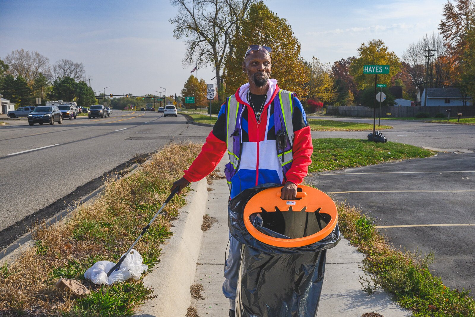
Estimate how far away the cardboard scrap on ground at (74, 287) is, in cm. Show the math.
Edges: (58, 280), (90, 293)
Actual size ≈ 24.1 cm
Apparent size = √((90 - 58)² + (293 - 280)²) = 35 px
Focal length ≈ 380 px
Distance = focal length × actual size / apparent size = 380 × 24.1 / 35 = 261.7 cm
